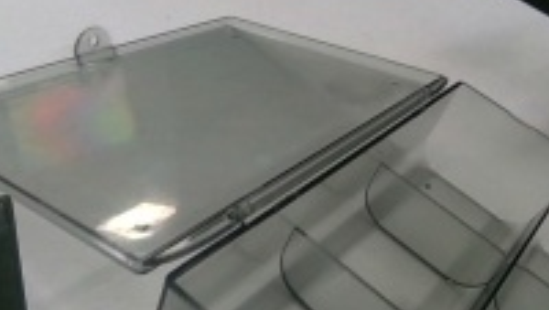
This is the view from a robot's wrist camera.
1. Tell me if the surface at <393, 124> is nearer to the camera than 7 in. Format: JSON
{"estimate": false}
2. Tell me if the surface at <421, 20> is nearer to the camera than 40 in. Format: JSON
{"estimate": true}
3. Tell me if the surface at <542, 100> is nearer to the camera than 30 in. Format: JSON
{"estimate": true}
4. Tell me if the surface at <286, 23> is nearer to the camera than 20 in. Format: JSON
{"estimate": true}
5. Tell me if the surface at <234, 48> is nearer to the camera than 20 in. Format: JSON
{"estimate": true}
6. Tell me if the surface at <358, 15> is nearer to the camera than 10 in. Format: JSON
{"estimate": false}
